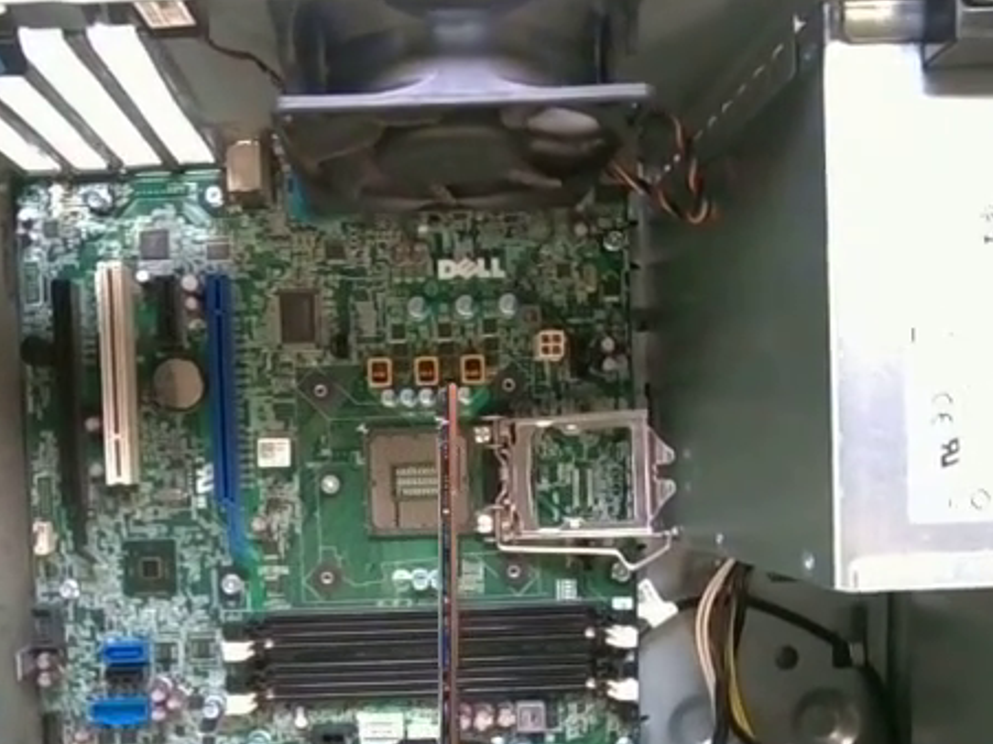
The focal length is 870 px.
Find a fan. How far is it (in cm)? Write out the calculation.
Position in the image: (432, 100)
Edges: (277, 106), (647, 94)
Apparent size = sqrt((647 - 277)^2 + (106 - 94)^2) = 370 px
Actual size ≈ 8.7 cm
Depth = focal length * actual size / apparent size = 870 * 8.7 / 370 = 20.5 cm
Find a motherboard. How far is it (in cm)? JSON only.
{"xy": [241, 364], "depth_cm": 34.9}
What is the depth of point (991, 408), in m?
0.20
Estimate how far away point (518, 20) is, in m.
0.20
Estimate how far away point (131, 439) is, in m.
0.34
